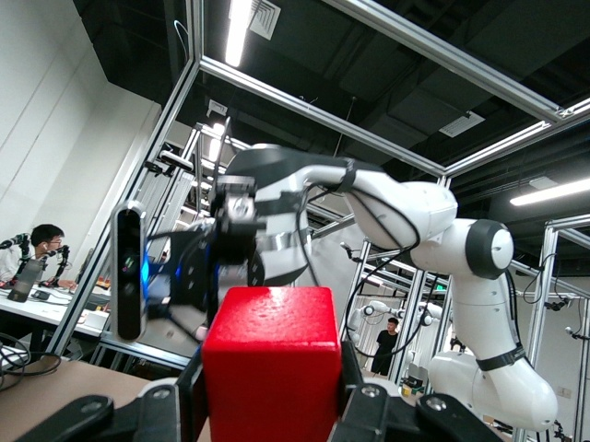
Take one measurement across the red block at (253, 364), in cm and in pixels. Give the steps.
True span ~ 4.7 cm
Edge pixels: (203, 364), (340, 364)
Apparent span = 340 - 203 = 137 px
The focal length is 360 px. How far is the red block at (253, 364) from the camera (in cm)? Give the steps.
Depth = focal length * true span / apparent span = 360 * 4.7 / 137 = 12.4 cm
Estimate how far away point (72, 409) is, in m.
0.105
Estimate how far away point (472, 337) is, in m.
0.664
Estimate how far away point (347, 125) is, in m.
1.378
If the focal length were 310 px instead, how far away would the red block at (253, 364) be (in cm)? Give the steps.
Depth = focal length * true span / apparent span = 310 * 4.7 / 137 = 10.6 cm
